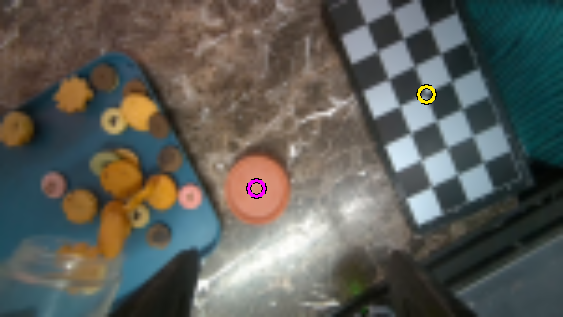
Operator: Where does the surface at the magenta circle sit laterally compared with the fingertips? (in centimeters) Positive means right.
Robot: -4.4
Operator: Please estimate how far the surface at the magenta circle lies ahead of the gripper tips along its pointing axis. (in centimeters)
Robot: 14.4
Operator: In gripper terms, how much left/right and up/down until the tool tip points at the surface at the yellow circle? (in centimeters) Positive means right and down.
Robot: [15.1, -2.6]
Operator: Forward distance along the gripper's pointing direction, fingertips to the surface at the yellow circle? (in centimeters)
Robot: 17.5
